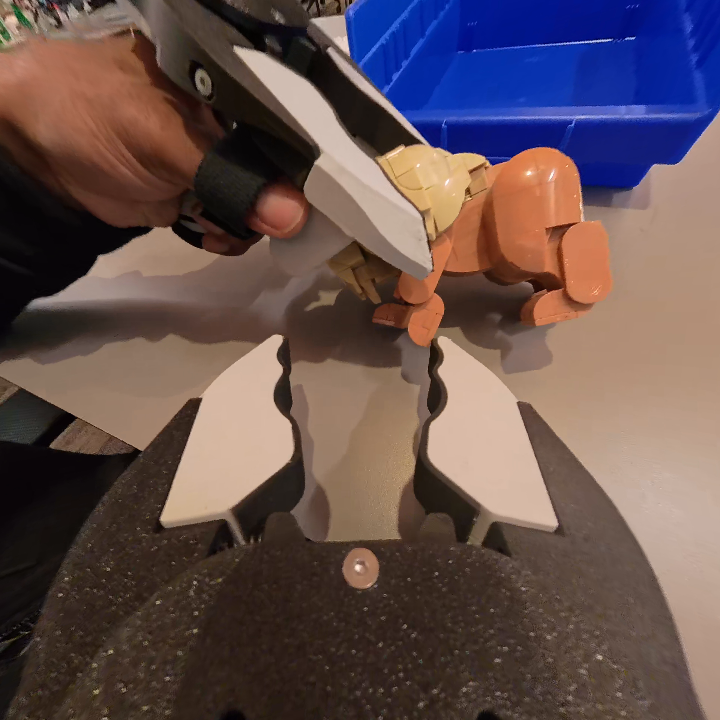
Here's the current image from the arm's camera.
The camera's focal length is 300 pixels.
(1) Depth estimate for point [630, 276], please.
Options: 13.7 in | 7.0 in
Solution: 7.0 in
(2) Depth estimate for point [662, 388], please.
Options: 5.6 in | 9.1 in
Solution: 5.6 in
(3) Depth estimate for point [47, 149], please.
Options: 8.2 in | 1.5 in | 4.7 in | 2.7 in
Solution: 4.7 in
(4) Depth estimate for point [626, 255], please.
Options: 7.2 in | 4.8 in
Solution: 7.2 in
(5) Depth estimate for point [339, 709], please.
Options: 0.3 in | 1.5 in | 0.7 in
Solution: 1.5 in
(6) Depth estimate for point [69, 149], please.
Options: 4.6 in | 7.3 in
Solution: 4.6 in
